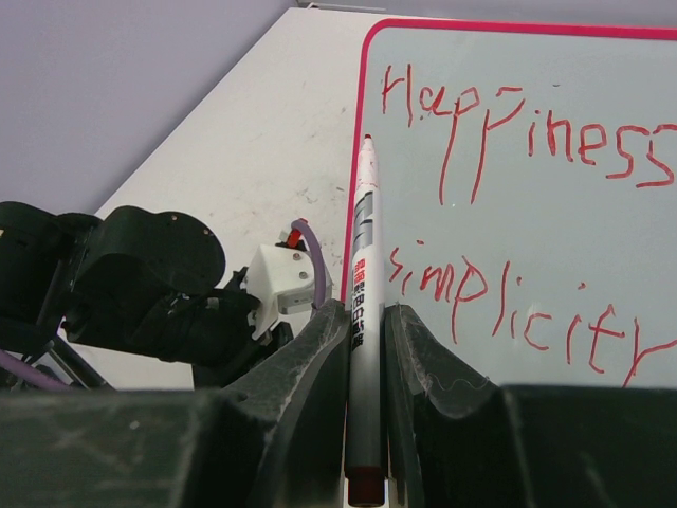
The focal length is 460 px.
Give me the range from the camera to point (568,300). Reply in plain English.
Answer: Roughly 11.6 in.
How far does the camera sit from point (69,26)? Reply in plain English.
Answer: It's about 26.5 in away.
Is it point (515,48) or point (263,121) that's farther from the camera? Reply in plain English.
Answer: Looks like point (263,121).
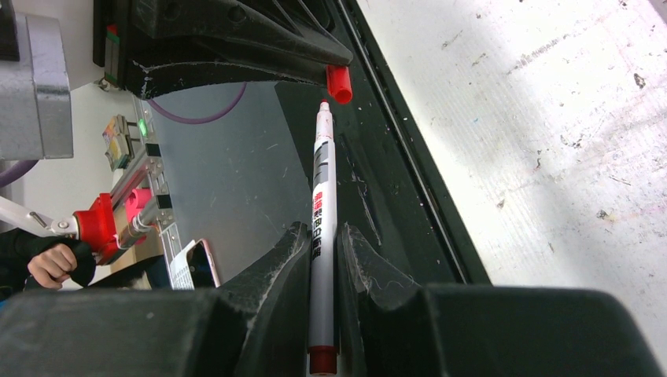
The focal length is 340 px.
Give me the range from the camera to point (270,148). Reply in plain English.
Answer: Roughly 19.3 in.
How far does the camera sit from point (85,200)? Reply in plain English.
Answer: It's about 80.7 in away.
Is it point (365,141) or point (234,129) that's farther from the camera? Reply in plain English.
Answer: Looks like point (234,129).
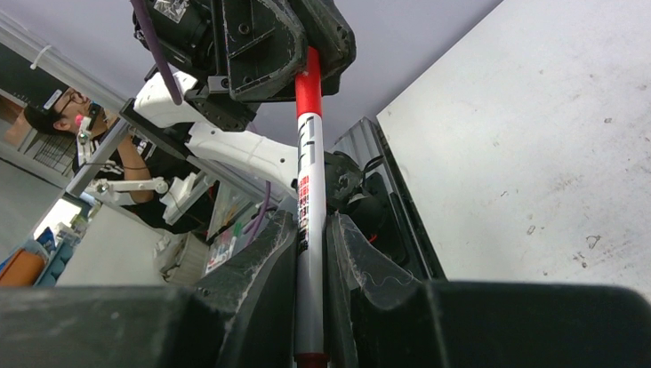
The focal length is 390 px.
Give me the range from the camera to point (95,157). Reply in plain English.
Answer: Roughly 35.2 in.
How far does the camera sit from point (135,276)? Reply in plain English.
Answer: It's about 103.6 in away.
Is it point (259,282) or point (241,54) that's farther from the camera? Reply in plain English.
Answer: Looks like point (241,54).
